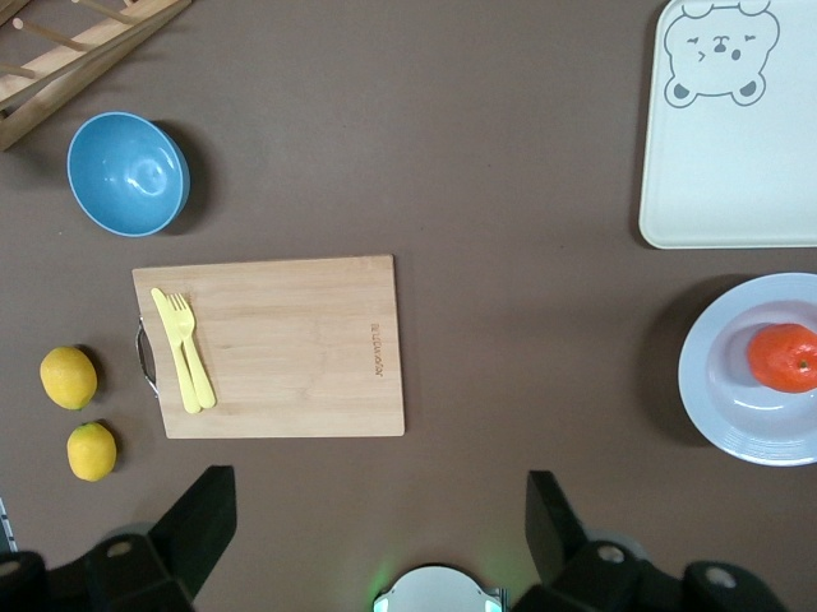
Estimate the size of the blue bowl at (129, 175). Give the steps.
Real size ≈ 13.0 cm
Edges: (87, 212), (165, 134)
Apparent size = √((165 - 87)² + (212 - 134)²) = 110 px
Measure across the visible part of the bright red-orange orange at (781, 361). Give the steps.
Real size ≈ 7.7 cm
Edges: (781, 324), (781, 390)
Apparent size = 390 - 324 = 66 px
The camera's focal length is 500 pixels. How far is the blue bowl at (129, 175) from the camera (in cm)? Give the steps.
Depth = focal length × real size / apparent size = 500 × 13.0 / 110 = 59.1 cm
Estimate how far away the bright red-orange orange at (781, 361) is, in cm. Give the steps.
Depth = focal length × real size / apparent size = 500 × 7.7 / 66 = 58.3 cm
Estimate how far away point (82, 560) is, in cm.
10.7
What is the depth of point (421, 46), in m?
0.54
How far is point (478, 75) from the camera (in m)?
0.55
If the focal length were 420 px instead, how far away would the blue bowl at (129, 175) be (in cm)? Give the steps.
Depth = focal length × real size / apparent size = 420 × 13.0 / 110 = 49.6 cm
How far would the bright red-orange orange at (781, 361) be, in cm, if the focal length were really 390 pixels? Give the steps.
Depth = focal length × real size / apparent size = 390 × 7.7 / 66 = 45.5 cm
